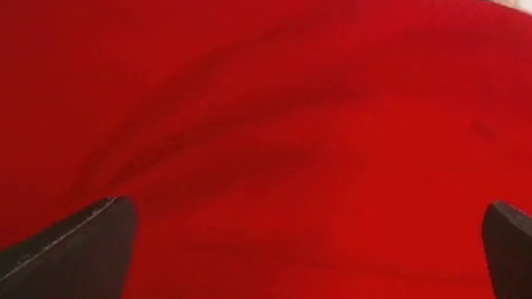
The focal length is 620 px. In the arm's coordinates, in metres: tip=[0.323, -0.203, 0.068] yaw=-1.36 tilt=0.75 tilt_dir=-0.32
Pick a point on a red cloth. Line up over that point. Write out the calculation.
Red cloth: pixel (312, 121)
Going straight down, the gripper lands at: (234, 160)
Offset right in the picture ≈ 0.026 m
Offset up in the picture ≈ 0.011 m
Picture right, in the arm's axes = (cos(yaw), sin(yaw)) = (cos(-1.36), sin(-1.36)) = (0.209, -0.978)
Picture up, in the arm's axes = (-sin(yaw), cos(yaw)) = (0.978, 0.209)
Move = offset right * picture right + offset up * picture up = 0.026 * (0.209, -0.978) + 0.011 * (0.978, 0.209) = (0.016, -0.023) m
New position = tip + move = (0.323, -0.203) + (0.016, -0.023) = (0.339, -0.226) m
Length of the move = sqrt(0.016^2 + (-0.023)^2) = 0.028 m
Already lined up (within 0.02 m)? 0.028 >= 0.02, so no
